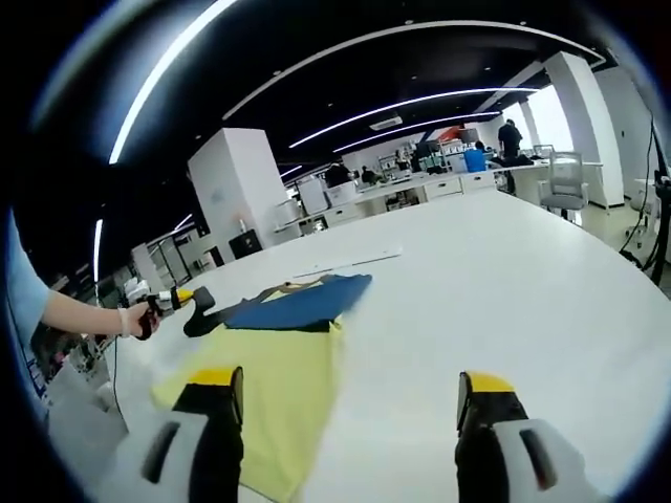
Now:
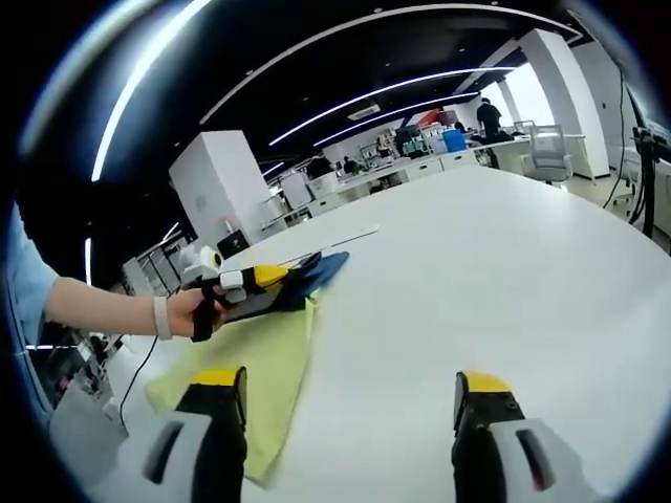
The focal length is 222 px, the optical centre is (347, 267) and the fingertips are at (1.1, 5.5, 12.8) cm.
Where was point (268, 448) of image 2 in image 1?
[294, 476]
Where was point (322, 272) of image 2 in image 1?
[345, 294]
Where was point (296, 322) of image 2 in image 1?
[318, 343]
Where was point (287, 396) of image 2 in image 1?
[314, 416]
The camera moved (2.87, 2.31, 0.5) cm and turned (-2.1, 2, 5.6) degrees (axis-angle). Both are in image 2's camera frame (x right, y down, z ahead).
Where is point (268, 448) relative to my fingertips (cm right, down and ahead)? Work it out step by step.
Match in image 1: (294, 476)
Lens distortion: too large to triangulate
Estimated depth ~ 11.8 cm
Right of the camera ~ -6.0 cm
Down from the camera ~ 13.7 cm
Offset = (right, down, depth) - fingertips = (-6.0, 13.7, 11.8) - (1.1, 5.5, 12.8) = (-7.1, 8.2, -1.0) cm
Between the fingers? no
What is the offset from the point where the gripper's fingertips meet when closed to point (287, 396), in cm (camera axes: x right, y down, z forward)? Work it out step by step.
Match in image 1: (314, 416)
Lens distortion: too large to triangulate
Estimated depth ~ 16.4 cm
Right of the camera ~ -5.2 cm
Down from the camera ~ 11.2 cm
Offset = (right, down, depth) - fingertips = (-5.2, 11.2, 16.4) - (1.1, 5.5, 12.8) = (-6.3, 5.7, 3.6) cm
Between the fingers? no
